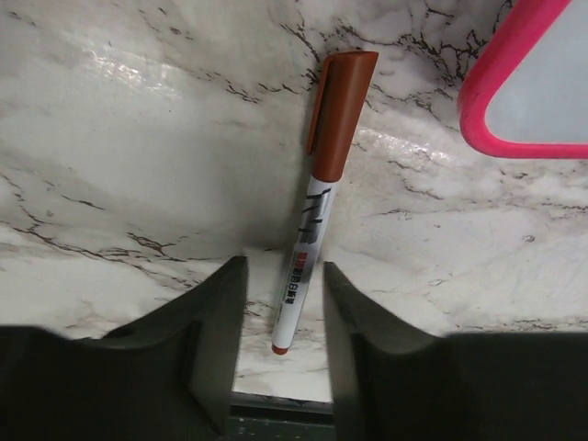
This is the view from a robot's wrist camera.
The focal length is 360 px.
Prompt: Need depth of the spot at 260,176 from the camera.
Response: 13.1 cm

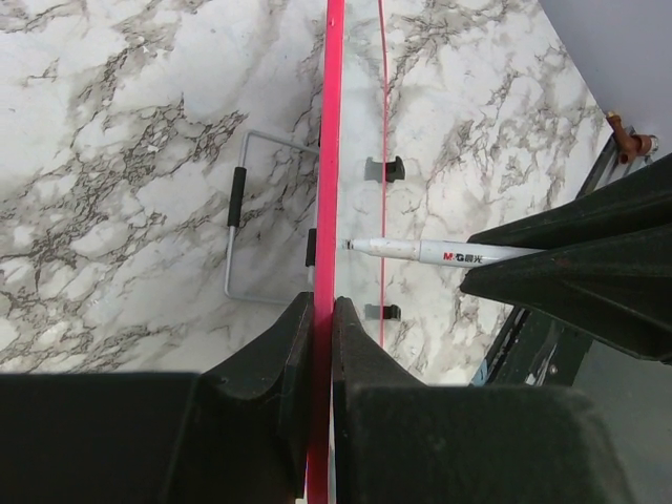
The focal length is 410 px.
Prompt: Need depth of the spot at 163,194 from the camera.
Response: 33.4 cm

